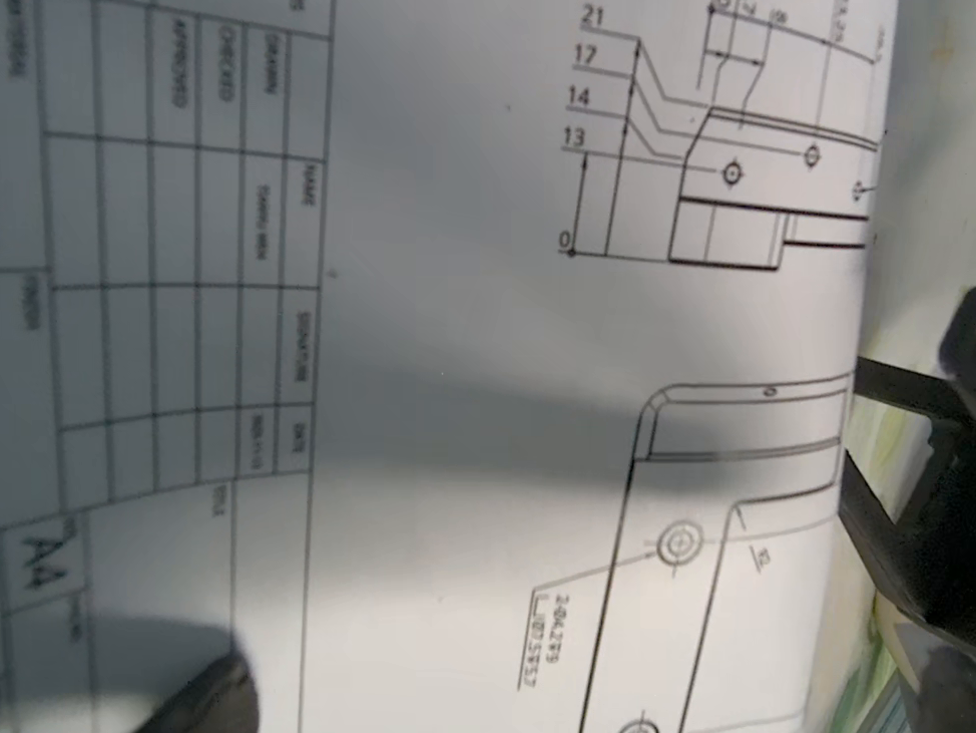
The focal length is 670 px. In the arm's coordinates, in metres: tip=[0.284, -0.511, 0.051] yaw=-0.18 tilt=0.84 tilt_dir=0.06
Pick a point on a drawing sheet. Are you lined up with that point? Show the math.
Drawing sheet: pixel (479, 51)
Where the gripper would land, going straight down: (470, 593)
Offset right in the image ≈ 0.007 m
Offset up in the image ≈ 0.079 m
Image right, in the arm's axes = (cos(yaw), sin(yaw)) = (cos(-0.18), sin(-0.18)) = (0.984, -0.179)
Image up, in the arm's axes = (-sin(yaw), cos(yaw)) = (0.179, 0.984)
Move = offset right × image right + offset up × image up = 0.007 × (0.984, -0.179) + 0.079 × (0.179, 0.984) = (0.021, 0.076) m
Goal = tip + move = (0.284, -0.511) + (0.021, 0.076) = (0.305, -0.435) m
Length of the move = √(0.021² + 0.076²) = 0.079 m
Lined up (within 0.02 m)? 0.079 ≥ 0.02, so no
